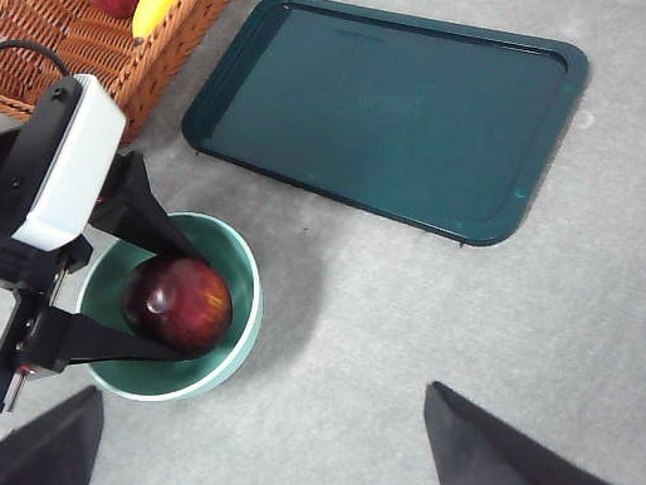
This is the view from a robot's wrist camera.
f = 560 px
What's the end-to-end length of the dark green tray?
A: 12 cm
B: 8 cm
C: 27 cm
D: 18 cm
C
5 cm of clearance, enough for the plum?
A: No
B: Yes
A
